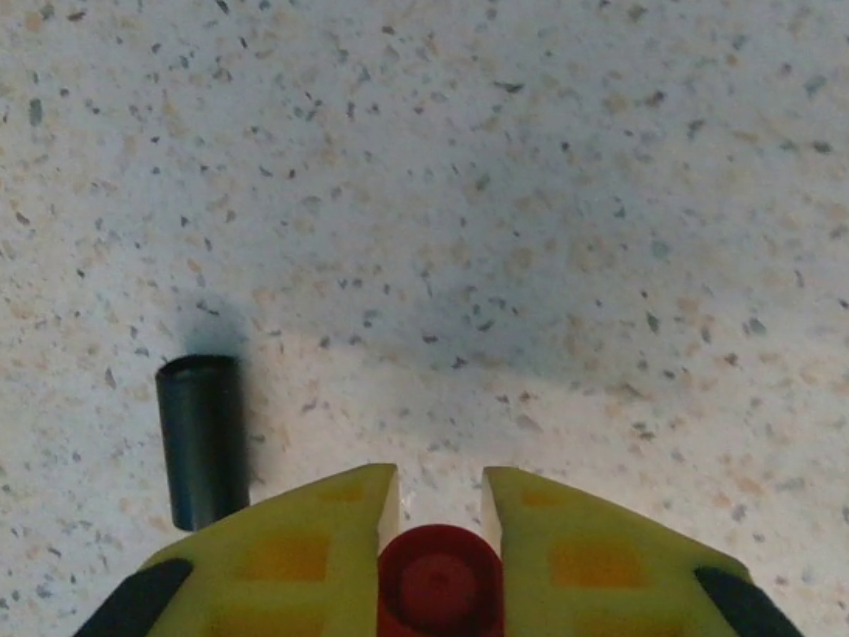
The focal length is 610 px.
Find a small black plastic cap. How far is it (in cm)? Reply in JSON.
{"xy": [200, 388], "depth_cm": 11.0}
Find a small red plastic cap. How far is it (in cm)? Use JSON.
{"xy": [437, 569], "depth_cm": 8.3}
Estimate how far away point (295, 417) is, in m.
0.12
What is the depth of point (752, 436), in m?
0.11
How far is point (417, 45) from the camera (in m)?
0.11
